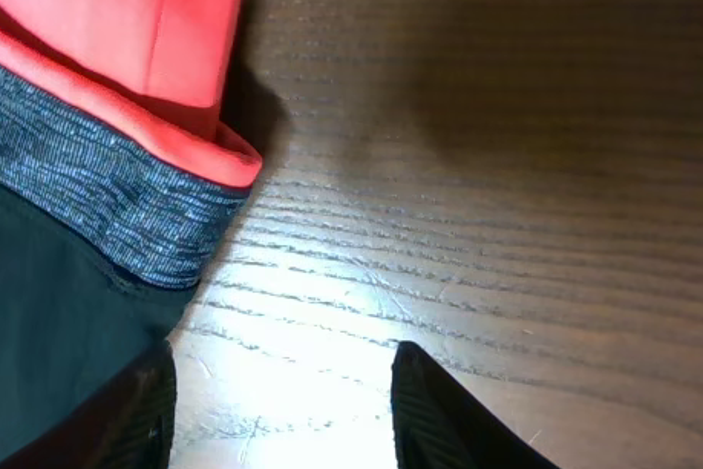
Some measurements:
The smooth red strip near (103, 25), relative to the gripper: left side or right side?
left

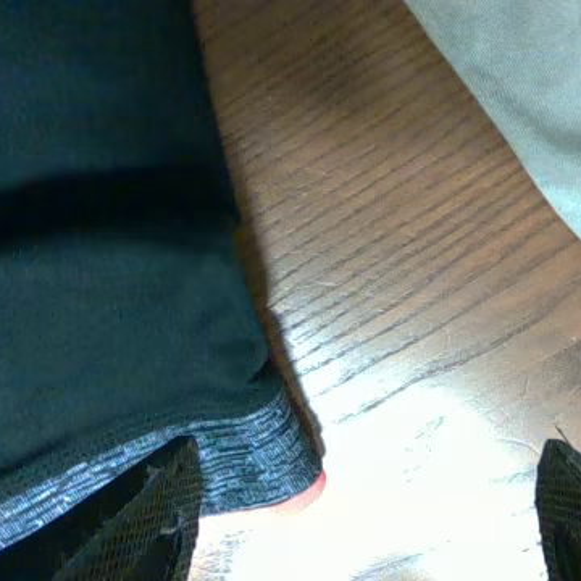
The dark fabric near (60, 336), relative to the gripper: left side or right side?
left

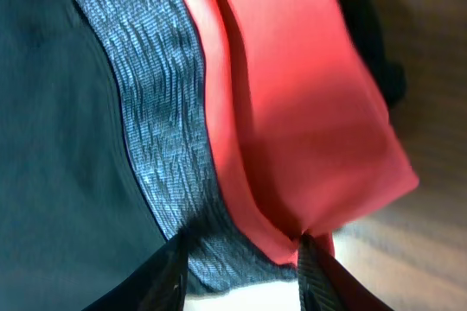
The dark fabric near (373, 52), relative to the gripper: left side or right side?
right

